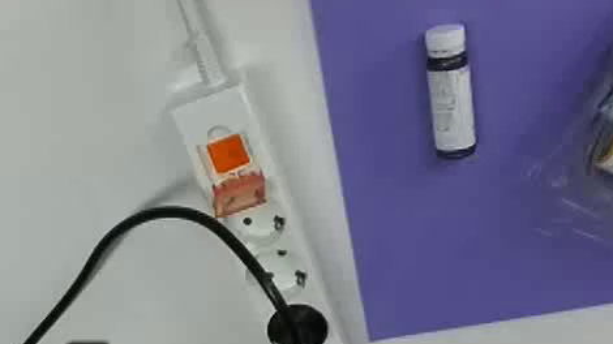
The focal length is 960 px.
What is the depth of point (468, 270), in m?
0.645
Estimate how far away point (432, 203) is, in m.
0.624
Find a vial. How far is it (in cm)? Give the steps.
Pixel: (444, 39)
Edge pixels: (443, 25), (457, 158)
Apparent size = √((457 − 443)² + (158 − 25)²) = 134 px
Real size ≈ 8.0 cm
Distance = focal length × real size ÷ apparent size = 960 × 8.0 ÷ 134 = 57.3 cm
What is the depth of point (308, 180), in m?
0.622
